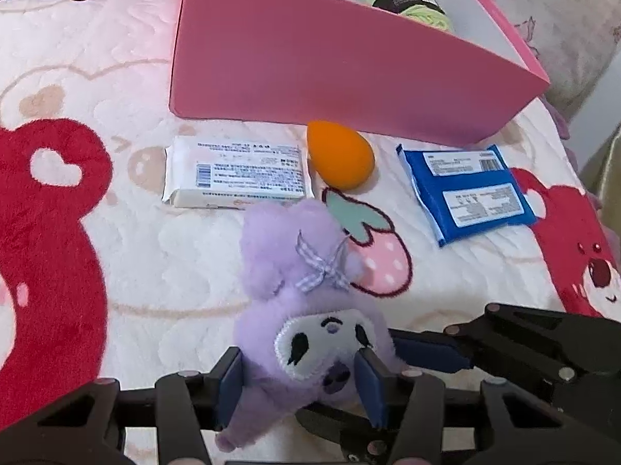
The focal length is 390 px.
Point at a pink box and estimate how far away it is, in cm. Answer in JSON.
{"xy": [345, 68], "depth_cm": 21.7}
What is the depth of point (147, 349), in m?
0.178
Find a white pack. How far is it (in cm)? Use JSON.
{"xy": [237, 179], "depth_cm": 21.5}
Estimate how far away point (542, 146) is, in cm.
37.3
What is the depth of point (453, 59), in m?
0.214
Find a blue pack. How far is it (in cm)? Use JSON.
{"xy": [469, 197], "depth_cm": 28.0}
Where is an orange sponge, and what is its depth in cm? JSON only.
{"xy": [340, 155], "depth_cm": 23.2}
